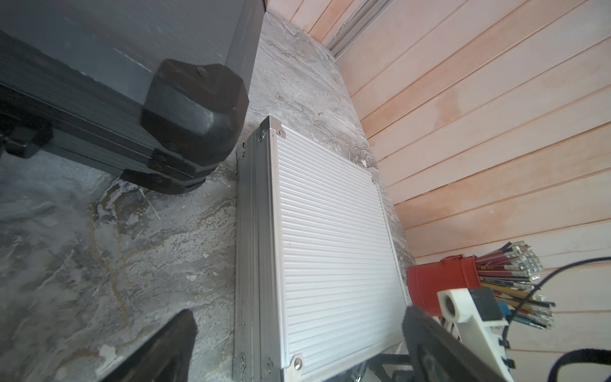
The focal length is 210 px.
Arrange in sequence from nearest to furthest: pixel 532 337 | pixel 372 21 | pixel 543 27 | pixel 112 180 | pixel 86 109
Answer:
pixel 86 109, pixel 112 180, pixel 543 27, pixel 532 337, pixel 372 21

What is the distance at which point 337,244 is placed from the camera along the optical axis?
211 millimetres

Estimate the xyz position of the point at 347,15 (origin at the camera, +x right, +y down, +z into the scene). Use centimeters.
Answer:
(11.8, -42.3, 53.8)

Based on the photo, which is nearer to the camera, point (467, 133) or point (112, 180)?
point (112, 180)

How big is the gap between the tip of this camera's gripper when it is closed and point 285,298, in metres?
0.057

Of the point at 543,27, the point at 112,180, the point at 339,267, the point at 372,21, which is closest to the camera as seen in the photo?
the point at 112,180

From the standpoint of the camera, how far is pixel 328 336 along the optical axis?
0.165 meters

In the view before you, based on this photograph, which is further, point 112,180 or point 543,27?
point 543,27

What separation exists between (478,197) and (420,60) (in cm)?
31.7

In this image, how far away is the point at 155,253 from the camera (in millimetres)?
159

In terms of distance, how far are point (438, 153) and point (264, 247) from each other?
49.5 cm

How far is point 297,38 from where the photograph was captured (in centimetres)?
45.0

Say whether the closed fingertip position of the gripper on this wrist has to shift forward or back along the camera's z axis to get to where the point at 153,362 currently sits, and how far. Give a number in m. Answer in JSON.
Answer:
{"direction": "back", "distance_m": 0.030}

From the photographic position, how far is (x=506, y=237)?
0.436 metres

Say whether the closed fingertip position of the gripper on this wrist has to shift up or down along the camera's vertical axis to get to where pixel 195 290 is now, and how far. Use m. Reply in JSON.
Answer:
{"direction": "down", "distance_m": 0.019}

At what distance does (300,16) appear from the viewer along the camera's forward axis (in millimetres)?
491

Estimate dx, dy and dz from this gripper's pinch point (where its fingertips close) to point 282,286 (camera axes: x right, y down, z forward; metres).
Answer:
(-0.012, 0.009, 0.056)

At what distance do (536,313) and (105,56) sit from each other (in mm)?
495

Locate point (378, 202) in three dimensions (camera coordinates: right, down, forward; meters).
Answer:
(0.112, 0.009, 0.305)

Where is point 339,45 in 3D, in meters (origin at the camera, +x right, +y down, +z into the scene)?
(0.109, -0.385, 0.588)

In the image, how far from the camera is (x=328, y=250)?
20.0 centimetres

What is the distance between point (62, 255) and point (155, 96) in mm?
110

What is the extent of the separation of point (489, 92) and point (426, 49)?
0.160 m

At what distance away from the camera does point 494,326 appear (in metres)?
0.221

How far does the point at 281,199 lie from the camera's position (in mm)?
179

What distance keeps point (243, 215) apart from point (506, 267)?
15.13 inches

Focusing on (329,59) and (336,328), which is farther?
(329,59)
